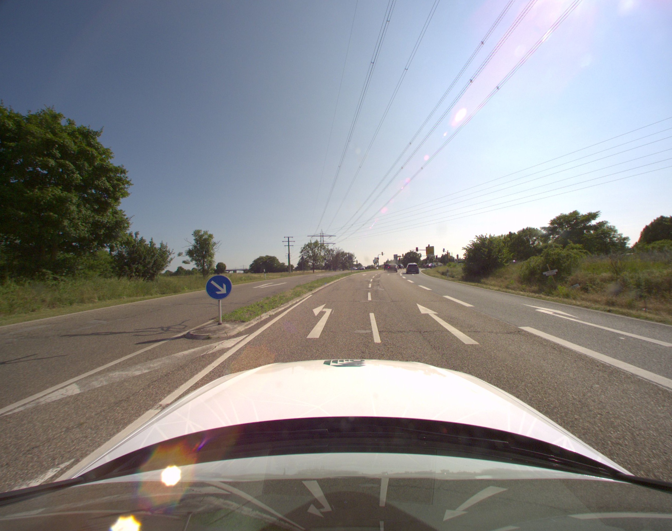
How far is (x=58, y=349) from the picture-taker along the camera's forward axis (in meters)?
4.84

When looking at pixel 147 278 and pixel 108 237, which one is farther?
pixel 147 278

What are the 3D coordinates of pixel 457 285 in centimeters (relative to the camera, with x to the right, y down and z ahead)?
(794, 146, 1702)

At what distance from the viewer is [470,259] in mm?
23841

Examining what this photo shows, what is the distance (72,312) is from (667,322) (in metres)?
17.9

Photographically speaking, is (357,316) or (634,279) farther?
(634,279)

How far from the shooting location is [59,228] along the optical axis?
10998mm

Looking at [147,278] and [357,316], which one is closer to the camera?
[357,316]

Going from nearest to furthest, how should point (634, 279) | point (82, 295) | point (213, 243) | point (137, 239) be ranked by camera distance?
point (634, 279) < point (82, 295) < point (137, 239) < point (213, 243)

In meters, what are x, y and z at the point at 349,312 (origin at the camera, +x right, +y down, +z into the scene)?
(0.27, 1.54, 8.10)

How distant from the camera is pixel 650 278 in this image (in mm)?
9609

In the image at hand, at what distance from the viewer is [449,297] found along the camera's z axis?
37.0 feet

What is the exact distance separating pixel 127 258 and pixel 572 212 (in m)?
66.4

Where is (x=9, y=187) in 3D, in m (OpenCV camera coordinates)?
(-13.67, -3.13, 10.37)

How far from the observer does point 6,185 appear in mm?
10729

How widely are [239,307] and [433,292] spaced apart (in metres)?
9.58

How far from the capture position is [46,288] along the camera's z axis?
11.3 m

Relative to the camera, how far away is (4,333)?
6295 mm

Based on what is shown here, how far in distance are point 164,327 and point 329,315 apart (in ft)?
14.3

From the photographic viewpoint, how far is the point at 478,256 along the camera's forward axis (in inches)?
922

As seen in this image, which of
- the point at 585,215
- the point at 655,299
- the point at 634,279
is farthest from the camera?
the point at 585,215

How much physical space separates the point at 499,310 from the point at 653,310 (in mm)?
5036

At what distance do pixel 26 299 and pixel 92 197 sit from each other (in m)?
5.08
